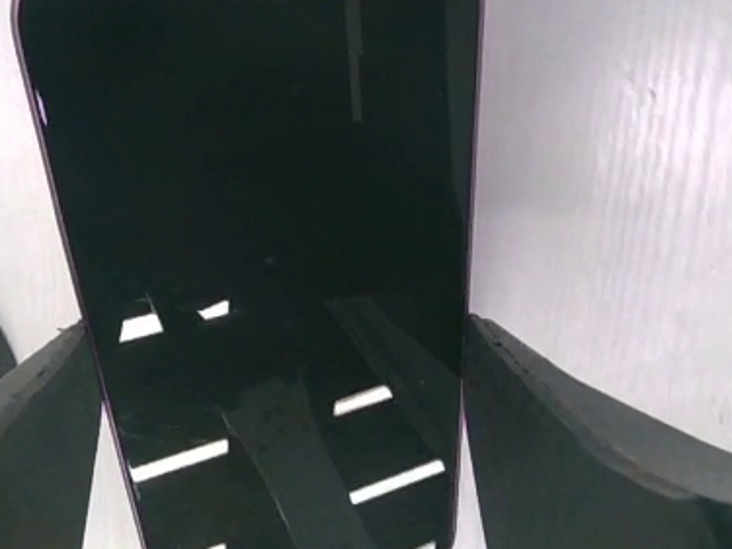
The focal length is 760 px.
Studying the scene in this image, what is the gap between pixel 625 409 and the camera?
4.04 inches

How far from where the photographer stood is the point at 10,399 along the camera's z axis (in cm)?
10.0

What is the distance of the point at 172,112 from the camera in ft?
0.38

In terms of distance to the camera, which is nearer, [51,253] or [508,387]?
[508,387]

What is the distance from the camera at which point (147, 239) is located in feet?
0.41

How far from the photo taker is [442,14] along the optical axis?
0.378 feet

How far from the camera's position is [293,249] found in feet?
0.43

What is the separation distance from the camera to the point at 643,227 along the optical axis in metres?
0.19

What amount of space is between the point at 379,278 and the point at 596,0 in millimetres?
85

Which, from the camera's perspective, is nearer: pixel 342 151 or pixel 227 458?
pixel 342 151

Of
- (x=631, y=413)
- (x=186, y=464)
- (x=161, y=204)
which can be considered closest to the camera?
(x=631, y=413)

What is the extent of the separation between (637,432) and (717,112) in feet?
0.35

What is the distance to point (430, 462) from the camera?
0.16m

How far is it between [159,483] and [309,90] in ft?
0.28

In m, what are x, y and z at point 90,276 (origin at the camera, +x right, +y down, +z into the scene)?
(-0.047, 0.000, 0.127)

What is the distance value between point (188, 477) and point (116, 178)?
0.213 ft

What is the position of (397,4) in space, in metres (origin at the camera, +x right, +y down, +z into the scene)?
(0.005, -0.040, 0.113)

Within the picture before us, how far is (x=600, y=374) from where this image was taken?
202 millimetres

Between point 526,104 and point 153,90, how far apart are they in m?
0.10

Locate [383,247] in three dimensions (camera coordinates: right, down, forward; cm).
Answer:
(0.3, -0.5, 13.3)

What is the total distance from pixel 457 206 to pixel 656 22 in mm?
76

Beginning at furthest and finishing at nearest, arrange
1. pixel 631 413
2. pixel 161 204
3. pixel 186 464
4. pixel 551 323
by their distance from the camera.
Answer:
pixel 551 323 → pixel 186 464 → pixel 161 204 → pixel 631 413

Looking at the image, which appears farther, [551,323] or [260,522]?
[551,323]
